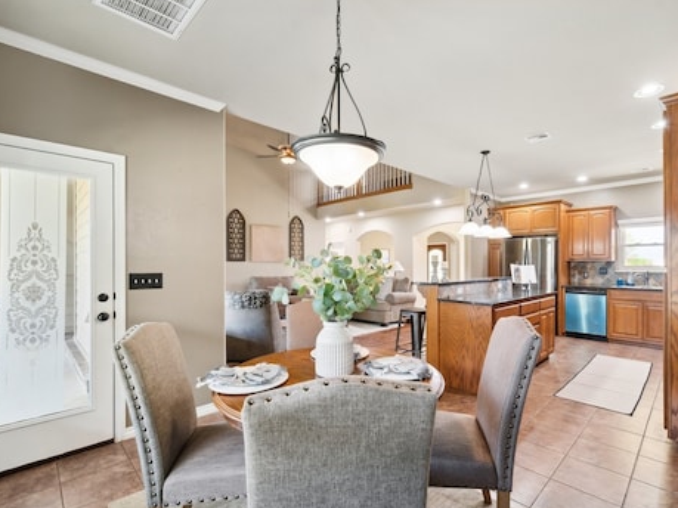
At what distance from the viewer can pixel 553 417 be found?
2682mm

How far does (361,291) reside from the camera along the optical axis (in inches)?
62.7

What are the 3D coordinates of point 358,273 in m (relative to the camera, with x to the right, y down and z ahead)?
(0.10, 0.10, 1.62)

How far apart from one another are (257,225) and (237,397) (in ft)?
24.0

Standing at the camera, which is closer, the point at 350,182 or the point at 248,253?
the point at 350,182

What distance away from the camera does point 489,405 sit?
58.6 inches

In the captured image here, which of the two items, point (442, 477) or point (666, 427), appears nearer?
point (442, 477)

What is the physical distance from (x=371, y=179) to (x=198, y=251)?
634 cm

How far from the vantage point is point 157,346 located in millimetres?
1574

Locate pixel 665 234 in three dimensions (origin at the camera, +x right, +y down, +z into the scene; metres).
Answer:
(2.25, -0.14, 2.20)

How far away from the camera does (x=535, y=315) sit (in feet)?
13.3

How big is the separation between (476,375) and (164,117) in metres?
3.49

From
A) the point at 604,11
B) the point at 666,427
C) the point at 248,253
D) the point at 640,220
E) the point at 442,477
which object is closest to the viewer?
the point at 442,477

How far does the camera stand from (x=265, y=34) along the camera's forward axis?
2162 millimetres

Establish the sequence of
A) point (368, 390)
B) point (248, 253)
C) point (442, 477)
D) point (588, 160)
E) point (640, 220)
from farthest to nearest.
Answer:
point (248, 253), point (640, 220), point (588, 160), point (442, 477), point (368, 390)

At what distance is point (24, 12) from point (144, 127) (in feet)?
2.62

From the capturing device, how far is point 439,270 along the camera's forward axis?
10.2 m

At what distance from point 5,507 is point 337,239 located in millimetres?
8990

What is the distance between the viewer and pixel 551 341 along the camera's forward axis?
14.3 feet

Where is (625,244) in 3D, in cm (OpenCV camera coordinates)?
(491, -16, 553)

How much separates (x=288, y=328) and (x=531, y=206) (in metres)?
5.32

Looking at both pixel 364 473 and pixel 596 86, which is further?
pixel 596 86

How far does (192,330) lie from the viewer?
2905 millimetres
